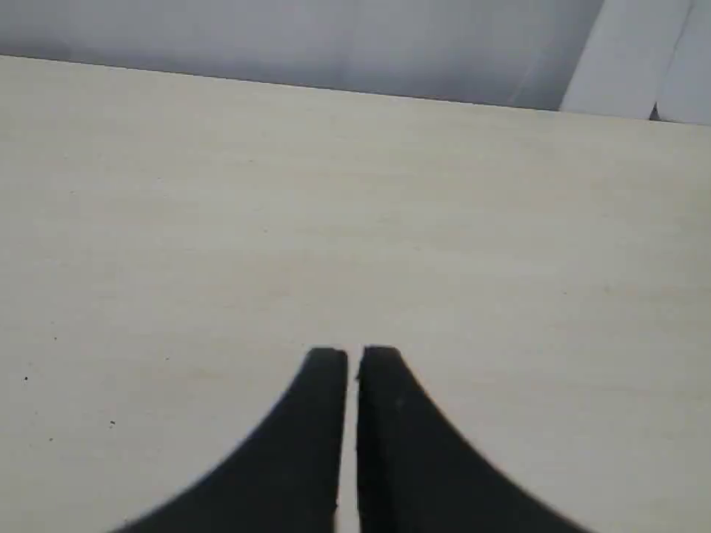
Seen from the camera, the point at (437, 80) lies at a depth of 73 centimetres.
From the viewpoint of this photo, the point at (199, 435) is 32 centimetres away.
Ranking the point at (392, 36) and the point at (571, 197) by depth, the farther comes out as the point at (392, 36).
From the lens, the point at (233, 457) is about 8 centimetres away.
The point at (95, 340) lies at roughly 36 centimetres from the camera.
